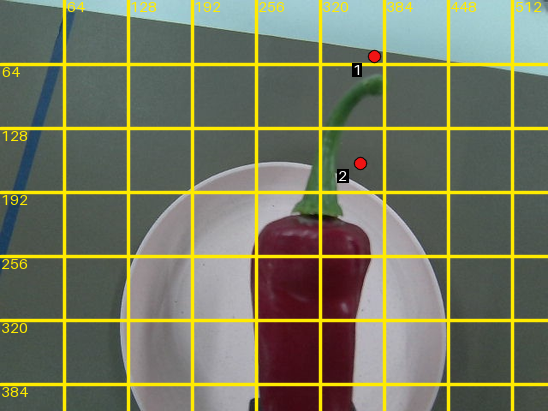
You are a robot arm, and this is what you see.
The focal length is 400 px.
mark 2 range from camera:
27.7 centimetres.
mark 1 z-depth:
28.4 centimetres.
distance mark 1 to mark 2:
7.8 centimetres.
